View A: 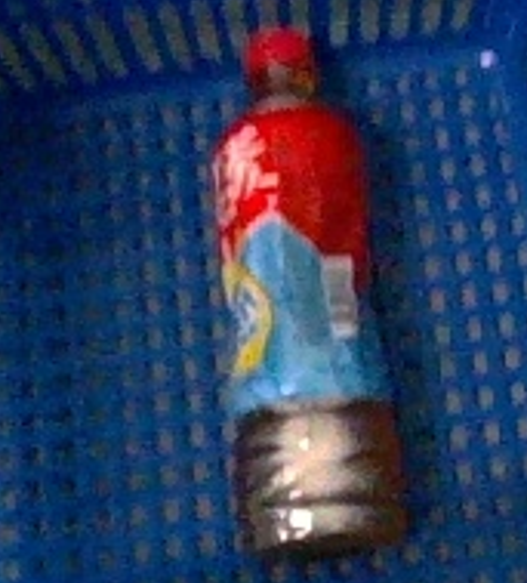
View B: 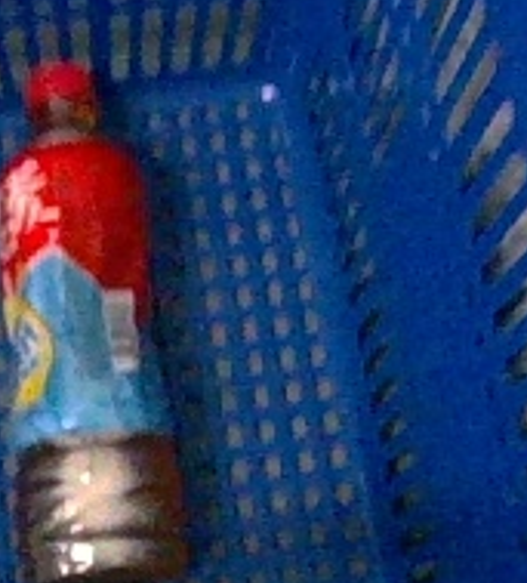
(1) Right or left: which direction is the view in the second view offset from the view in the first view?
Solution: right
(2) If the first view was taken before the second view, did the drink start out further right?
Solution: yes
